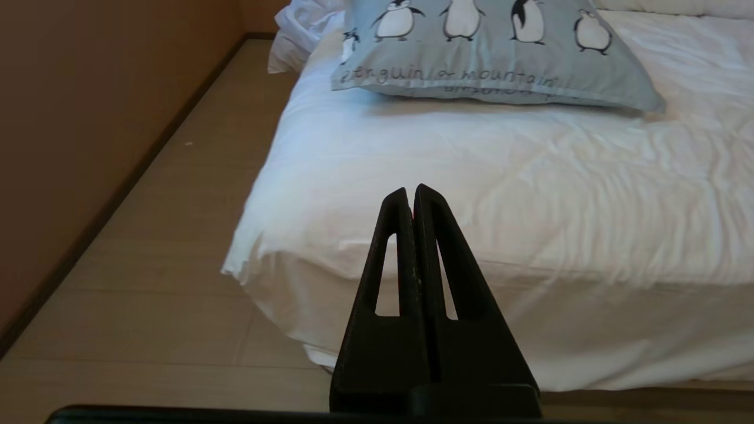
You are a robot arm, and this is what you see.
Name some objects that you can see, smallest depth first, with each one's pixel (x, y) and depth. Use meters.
1. white bed: [616, 248], 0.487 m
2. gray penguin pillow: [517, 52], 0.643 m
3. white plastic bag: [302, 24], 1.204 m

